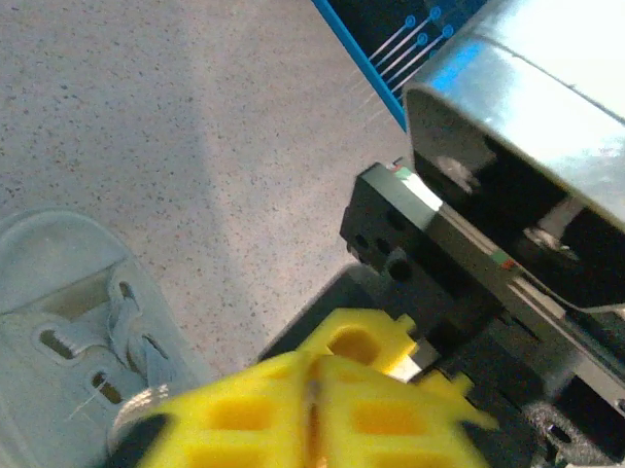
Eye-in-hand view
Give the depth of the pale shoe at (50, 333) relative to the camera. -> 174 millimeters
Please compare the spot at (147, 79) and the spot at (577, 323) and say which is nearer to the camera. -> the spot at (577, 323)
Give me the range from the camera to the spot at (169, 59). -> 377 millimeters
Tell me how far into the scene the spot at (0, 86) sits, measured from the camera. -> 258 millimeters
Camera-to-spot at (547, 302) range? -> 98 millimeters
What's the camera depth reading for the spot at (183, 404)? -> 66 millimeters
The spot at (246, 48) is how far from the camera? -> 476 millimeters
